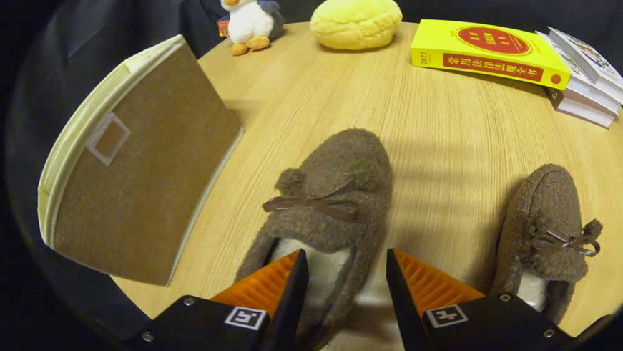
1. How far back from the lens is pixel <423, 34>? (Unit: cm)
30.3 cm
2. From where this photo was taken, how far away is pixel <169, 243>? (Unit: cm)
23.0 cm
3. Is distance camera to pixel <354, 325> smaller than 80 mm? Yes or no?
no
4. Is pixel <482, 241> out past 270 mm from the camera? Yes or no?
no
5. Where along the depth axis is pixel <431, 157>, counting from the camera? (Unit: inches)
9.0 in
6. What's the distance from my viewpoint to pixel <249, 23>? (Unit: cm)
41.7 cm
